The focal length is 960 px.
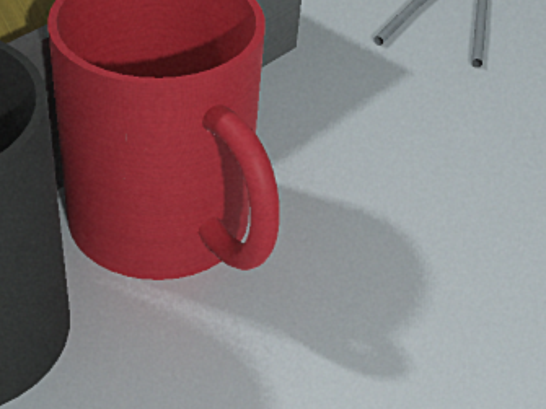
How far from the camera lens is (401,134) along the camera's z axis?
447 millimetres

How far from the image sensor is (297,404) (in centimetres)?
33.3

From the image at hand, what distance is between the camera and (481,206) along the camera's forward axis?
0.42 metres

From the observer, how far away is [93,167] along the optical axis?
33.7 cm

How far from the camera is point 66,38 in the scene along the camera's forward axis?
13.63 inches

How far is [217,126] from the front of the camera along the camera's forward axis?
12.41 inches
